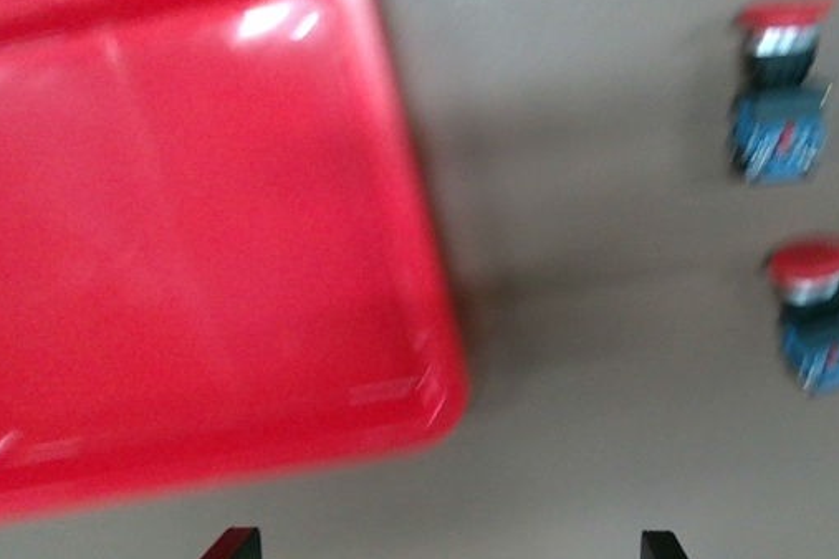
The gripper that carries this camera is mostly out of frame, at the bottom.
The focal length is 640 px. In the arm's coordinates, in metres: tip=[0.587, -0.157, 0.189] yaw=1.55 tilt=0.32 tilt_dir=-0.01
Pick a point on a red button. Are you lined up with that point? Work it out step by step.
Red button: pixel (810, 260)
Where the gripper would land: (470, 268)
Gap right in the image ≈ 0.177 m
Gap up in the image ≈ 0.007 m
Image right, in the arm's axes = (cos(yaw), sin(yaw)) = (cos(1.55), sin(1.55)) = (0.021, 1.000)
Image up, in the arm's axes = (-sin(yaw), cos(yaw)) = (-1.000, 0.021)
Move = gap right · image right + gap up · image up = 0.177 · (0.021, 1.000) + 0.007 · (-1.000, 0.021) = (-0.003, 0.177) m
Goal = tip + move = (0.587, -0.157) + (-0.003, 0.177) = (0.584, 0.020) m
Length of the move = √((-0.003)² + 0.177²) = 0.177 m
Lined up (within 0.02 m)? 0.177 ≥ 0.02, so no
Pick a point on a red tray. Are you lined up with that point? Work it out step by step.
Red tray: pixel (202, 293)
Where the gripper would land: (470, 268)
Gap right in the image ≈ -0.148 m
Gap up in the image ≈ -0.010 m
Image right, in the arm's axes = (cos(yaw), sin(yaw)) = (cos(1.55), sin(1.55)) = (0.021, 1.000)
Image up, in the arm's axes = (-sin(yaw), cos(yaw)) = (-1.000, 0.021)
Move = gap right · image right + gap up · image up = -0.148 · (0.021, 1.000) + (-0.010) · (-1.000, 0.021) = (0.007, -0.148) m
Goal = tip + move = (0.587, -0.157) + (0.007, -0.148) = (0.594, -0.305) m
Length of the move = √(0.007² + (-0.148)²) = 0.148 m
Lined up (within 0.02 m)? 0.148 ≥ 0.02, so no
